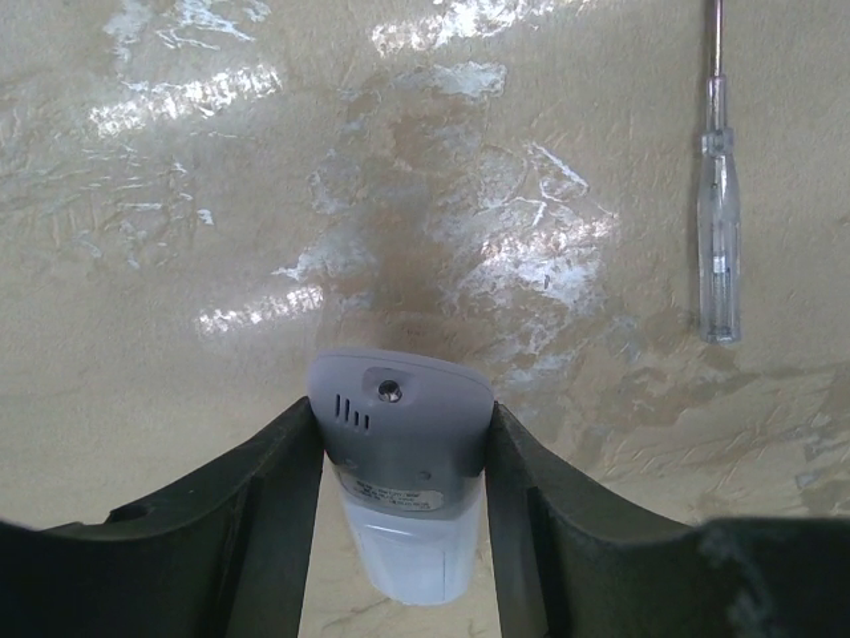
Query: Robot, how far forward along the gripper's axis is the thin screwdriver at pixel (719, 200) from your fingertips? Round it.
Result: Approximately 6 cm
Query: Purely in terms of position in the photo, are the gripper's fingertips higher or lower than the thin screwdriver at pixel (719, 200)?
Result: Lower
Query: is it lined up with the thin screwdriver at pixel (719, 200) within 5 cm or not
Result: Nope
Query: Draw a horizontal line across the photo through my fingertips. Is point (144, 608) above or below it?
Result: Below
